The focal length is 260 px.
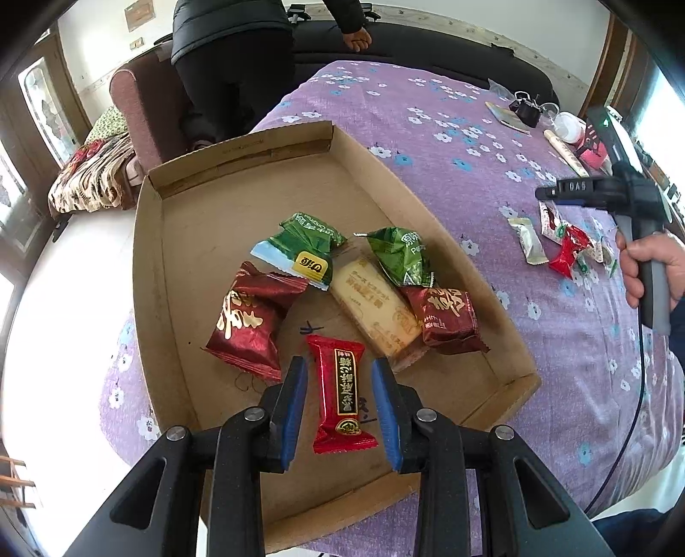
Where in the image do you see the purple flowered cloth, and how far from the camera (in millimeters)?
[428, 142], 292 millimeters

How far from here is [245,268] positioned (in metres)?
0.15

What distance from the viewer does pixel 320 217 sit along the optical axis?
21.3 centimetres

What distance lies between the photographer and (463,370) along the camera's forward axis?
16.0 centimetres

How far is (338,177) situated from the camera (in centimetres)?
24.3

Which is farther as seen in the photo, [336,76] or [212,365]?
[336,76]

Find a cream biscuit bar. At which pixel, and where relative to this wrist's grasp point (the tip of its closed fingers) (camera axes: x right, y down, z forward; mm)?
(373, 304), offset (22, -29, 32)

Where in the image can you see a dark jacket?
[232, 16]

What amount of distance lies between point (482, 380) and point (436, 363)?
0.04 meters

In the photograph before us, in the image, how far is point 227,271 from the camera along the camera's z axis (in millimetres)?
179

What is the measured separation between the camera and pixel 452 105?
37.4 centimetres

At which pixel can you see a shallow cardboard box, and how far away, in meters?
[146,274], 0.145 meters

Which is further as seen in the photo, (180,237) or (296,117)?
(296,117)

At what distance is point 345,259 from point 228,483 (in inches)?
5.88

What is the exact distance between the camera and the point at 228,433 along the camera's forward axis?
64 millimetres

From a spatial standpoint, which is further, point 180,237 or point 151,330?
point 180,237

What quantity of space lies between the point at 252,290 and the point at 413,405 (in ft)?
0.33

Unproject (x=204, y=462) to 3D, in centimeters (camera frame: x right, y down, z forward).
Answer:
(-4.1, 5.1, 6.1)

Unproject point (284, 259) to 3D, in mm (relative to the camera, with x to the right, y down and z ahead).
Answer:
(-32, -21, 153)

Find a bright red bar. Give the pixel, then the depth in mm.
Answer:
[341,394], 129 mm

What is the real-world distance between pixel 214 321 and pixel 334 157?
0.690 ft

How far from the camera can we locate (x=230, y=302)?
0.13 m
